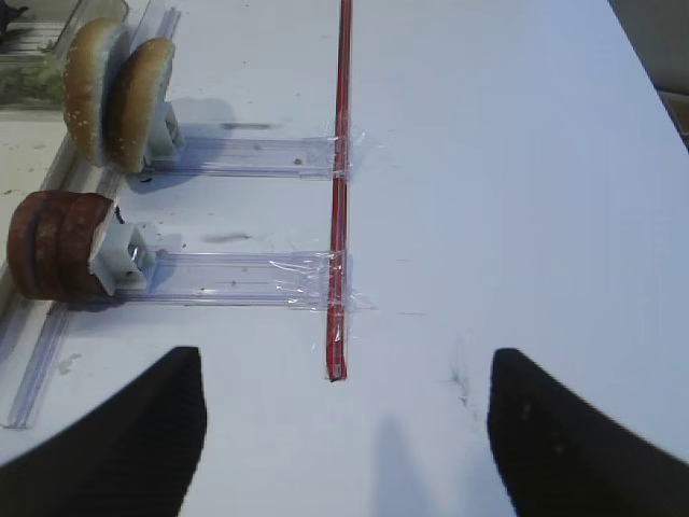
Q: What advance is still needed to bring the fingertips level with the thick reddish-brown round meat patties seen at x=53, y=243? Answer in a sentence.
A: Looking down the gripper's axis, the fingertips are behind the thick reddish-brown round meat patties seen at x=53, y=243 by 16.4 centimetres.
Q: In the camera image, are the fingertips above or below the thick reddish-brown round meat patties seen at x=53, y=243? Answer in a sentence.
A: In the camera image, the fingertips are below the thick reddish-brown round meat patties seen at x=53, y=243.
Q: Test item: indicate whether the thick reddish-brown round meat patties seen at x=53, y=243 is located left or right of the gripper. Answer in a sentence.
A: For alignment with the thick reddish-brown round meat patties seen at x=53, y=243, the direction of travel is left.
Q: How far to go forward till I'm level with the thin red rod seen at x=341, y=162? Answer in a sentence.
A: Measured along the approach axis, the fingertips are short of the thin red rod seen at x=341, y=162 by 29.6 centimetres.
